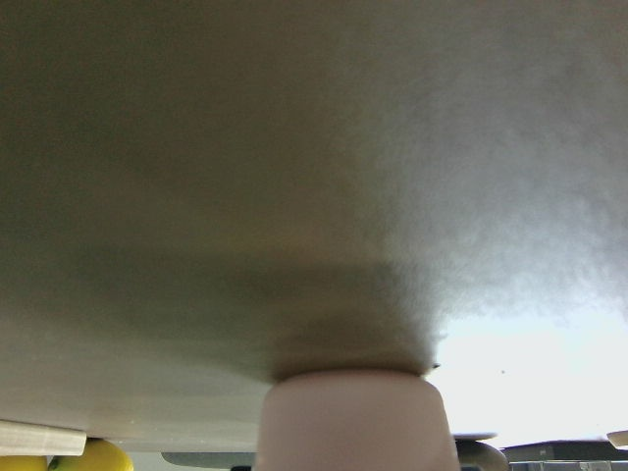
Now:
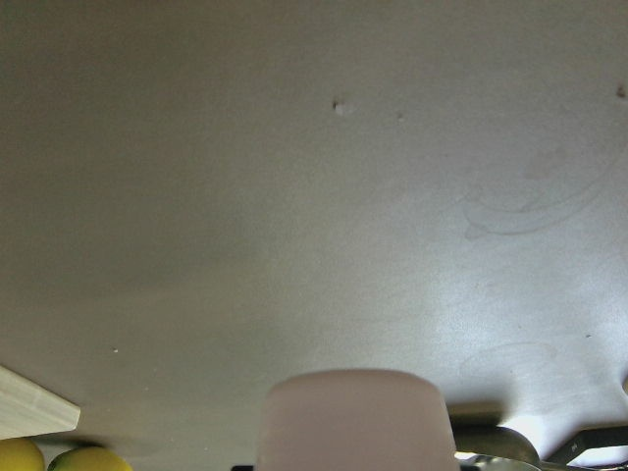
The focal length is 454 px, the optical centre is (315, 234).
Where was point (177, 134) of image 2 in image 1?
[244, 369]
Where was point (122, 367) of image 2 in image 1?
[134, 423]
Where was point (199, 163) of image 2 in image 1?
[262, 377]
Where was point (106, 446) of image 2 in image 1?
[106, 439]
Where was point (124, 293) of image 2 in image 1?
[149, 406]
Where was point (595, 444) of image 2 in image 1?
[563, 456]
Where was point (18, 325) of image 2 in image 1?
[32, 411]
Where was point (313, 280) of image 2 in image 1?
hidden
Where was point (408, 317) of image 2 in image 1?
hidden
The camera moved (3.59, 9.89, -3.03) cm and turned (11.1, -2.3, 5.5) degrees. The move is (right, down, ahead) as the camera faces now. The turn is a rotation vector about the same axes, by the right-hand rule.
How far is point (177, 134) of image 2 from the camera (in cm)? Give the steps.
Same point in image 1: (244, 369)
Lens distortion: small
With the camera's turn undone = (244, 369) rotated by (-11.1, 2.3, -5.5) degrees = (276, 477)
Parallax in y = 477 - 134 = 343 px
Pixels from centre = 477 - 234 = 243 px
Depth = (focal length * move down - pixels from centre * move ahead) / parallax = (454 * 9.89 - 243 * (-3.03)) / 343 = (4490.06 - (-736.29)) / 343 = 5226.35 / 343 = 15.2 cm
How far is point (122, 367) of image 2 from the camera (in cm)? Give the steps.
Same point in image 1: (134, 423)
Lens distortion: small
With the camera's turn undone = (134, 423) rotated by (-11.1, 2.3, -5.5) degrees = (161, 551)
Parallax in y = 551 - 367 = 184 px
Pixels from centre = 551 - 234 = 317 px
Depth = (focal length * move down - pixels from centre * move ahead) / parallax = (454 * 9.89 - 317 * (-3.03)) / 184 = (4490.06 - (-960.51)) / 184 = 5450.57 / 184 = 29.6 cm
